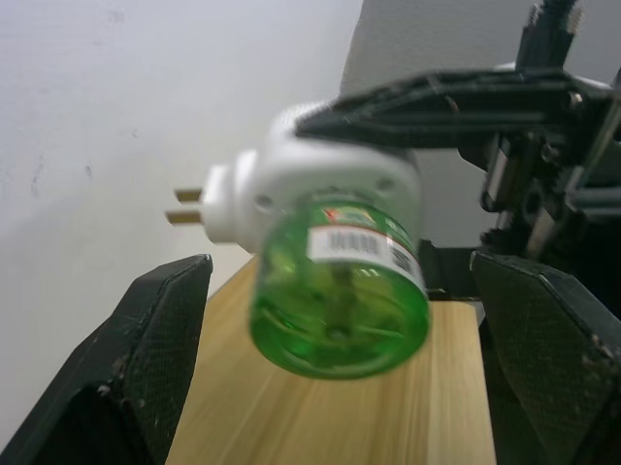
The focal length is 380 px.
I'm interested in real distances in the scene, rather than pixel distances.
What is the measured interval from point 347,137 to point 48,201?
20.0 cm

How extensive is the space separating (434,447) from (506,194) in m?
0.252

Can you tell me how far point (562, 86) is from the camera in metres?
0.105

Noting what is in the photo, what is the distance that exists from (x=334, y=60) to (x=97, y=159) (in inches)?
18.20

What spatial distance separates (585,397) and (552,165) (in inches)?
2.99

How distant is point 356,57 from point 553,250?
56.1 cm

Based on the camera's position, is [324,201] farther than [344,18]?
No

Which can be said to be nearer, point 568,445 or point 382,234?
point 568,445

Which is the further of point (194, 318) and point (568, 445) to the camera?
point (194, 318)

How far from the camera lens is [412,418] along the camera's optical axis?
0.319m

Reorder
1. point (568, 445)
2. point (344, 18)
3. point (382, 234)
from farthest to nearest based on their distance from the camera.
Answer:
point (344, 18) > point (382, 234) > point (568, 445)

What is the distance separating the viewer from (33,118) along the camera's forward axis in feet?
0.646

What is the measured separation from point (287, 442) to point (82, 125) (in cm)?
25.3

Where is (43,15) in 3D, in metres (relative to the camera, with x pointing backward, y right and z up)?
(-0.184, -0.130, 0.106)

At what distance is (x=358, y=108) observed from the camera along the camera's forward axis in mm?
108

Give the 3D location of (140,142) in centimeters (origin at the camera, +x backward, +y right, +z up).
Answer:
(-27.2, -12.1, 6.3)

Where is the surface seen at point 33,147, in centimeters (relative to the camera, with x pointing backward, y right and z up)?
(-20.2, -14.8, 4.5)

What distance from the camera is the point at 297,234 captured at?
0.296 ft

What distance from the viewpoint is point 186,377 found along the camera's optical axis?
0.266 feet

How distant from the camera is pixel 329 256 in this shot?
8.0 centimetres

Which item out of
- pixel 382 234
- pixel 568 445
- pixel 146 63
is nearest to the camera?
pixel 568 445

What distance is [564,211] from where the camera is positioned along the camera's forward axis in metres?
0.114

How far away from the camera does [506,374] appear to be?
84 millimetres
